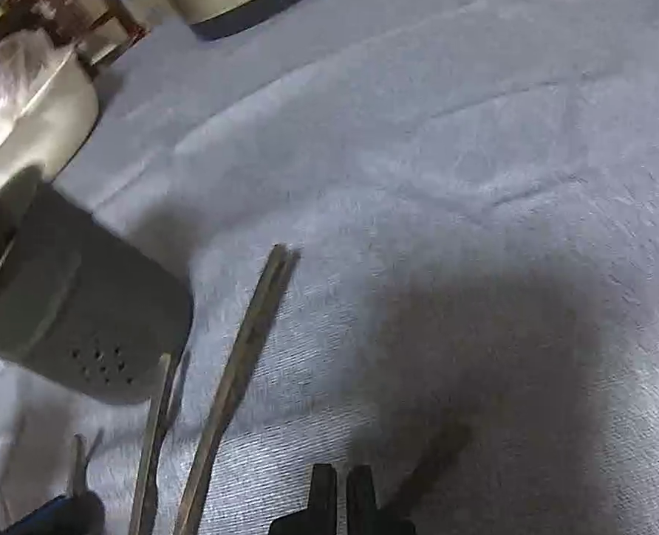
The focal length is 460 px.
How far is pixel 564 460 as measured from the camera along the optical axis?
12.0cm

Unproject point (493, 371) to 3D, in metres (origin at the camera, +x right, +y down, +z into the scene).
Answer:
(0.057, 0.034, 0.146)

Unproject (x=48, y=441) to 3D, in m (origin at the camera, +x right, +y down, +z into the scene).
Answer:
(-0.172, 0.097, 0.222)

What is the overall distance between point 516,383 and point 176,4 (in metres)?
0.46

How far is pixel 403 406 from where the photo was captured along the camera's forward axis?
0.501ft

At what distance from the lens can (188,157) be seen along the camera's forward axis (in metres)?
0.30

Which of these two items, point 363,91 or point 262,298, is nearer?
point 262,298

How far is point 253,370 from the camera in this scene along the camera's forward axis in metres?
0.18

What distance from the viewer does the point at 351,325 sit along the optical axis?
0.18 m

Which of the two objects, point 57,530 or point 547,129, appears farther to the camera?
point 547,129

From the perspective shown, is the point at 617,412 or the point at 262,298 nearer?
the point at 617,412

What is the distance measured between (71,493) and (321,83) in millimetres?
284

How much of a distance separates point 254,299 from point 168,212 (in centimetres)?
11.4

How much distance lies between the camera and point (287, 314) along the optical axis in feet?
0.63

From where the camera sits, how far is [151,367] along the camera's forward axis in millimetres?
198

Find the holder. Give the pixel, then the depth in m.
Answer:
[84,316], 0.168 m

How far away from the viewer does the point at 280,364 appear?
0.18 meters

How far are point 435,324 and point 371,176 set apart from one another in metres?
0.09
